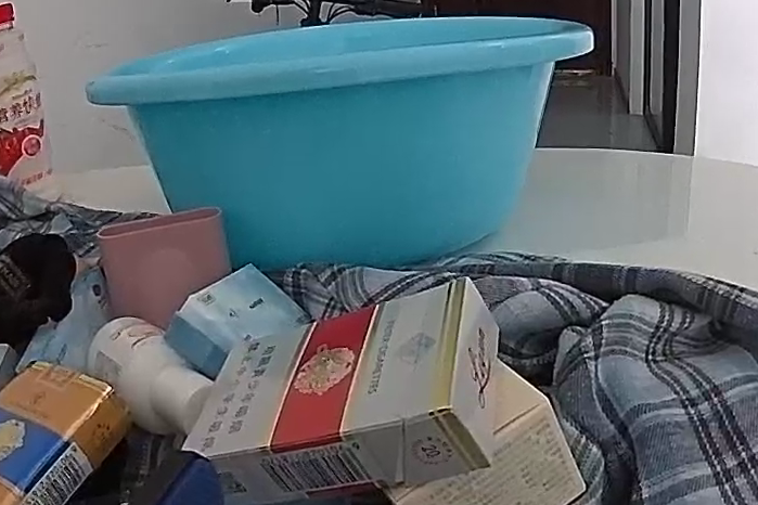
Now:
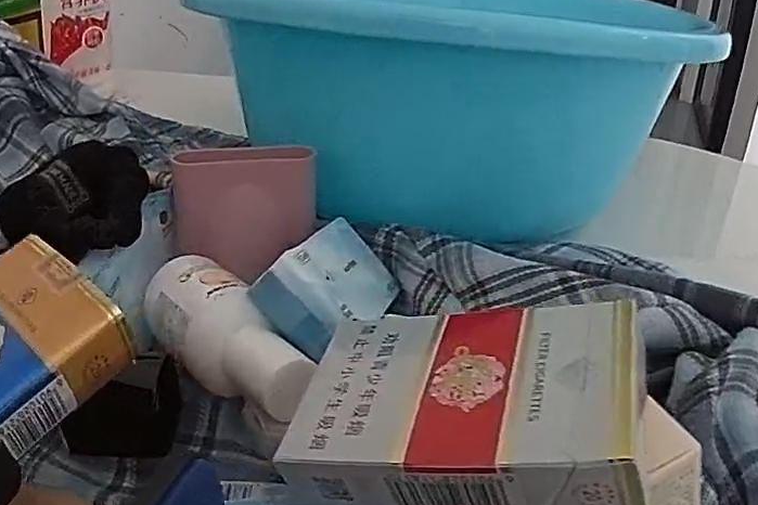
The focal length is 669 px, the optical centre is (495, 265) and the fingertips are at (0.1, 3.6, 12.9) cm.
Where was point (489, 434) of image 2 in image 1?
[336, 410]
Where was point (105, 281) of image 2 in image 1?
[56, 350]
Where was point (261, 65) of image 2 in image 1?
[169, 142]
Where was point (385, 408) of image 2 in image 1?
[259, 405]
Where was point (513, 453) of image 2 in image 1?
[354, 421]
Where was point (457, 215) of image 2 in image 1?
[364, 246]
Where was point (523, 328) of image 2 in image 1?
[373, 321]
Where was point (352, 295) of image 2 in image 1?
[259, 328]
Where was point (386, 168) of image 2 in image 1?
[292, 215]
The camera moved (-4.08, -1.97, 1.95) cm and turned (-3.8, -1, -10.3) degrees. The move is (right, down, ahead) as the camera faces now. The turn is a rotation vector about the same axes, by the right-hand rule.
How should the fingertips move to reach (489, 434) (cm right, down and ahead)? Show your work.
In image 1: (336, 410)
Lens distortion: small
Corrected for the turn = (336, 410) rotated by (3.8, 1, 10.3) degrees = (331, 335)
Shift in x = 331 − 489 = -158 px
Pixels from centre = 331 − 495 = -164 px
Depth = (focal length × move right − pixels from centre × move ahead) / shift = (669 × (-4.08) − (-164) × 1.95) / (-158) = (-2729.52 − (-319.8)) / (-158) = -2409.72 / (-158) = 15.3 cm
Right of the camera = (x − centre x) × depth / focal length = (489 − 495) × 15.3 / 669 = -0.1 cm
Down from the camera = (y − centre y) × depth / focal length = (434 − 265) × 15.3 / 669 = 3.9 cm
Offset = (right, down, depth) − fingertips = (-0.1, 3.9, 15.3) − (0.1, 3.6, 12.9) = (-0.2, 0.3, 2.4) cm
Between the fingers? no
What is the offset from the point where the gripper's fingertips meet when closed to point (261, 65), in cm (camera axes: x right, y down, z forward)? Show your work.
In image 1: (169, 142)
Lens distortion: too large to triangulate
Depth by eye ≈ 27.7 cm
Right of the camera ≈ -10.5 cm
Down from the camera ≈ -9.0 cm
Offset = (right, down, depth) − fingertips = (-10.5, -9.0, 27.7) − (0.1, 3.6, 12.9) = (-10.6, -12.6, 14.8) cm
Between the fingers? no
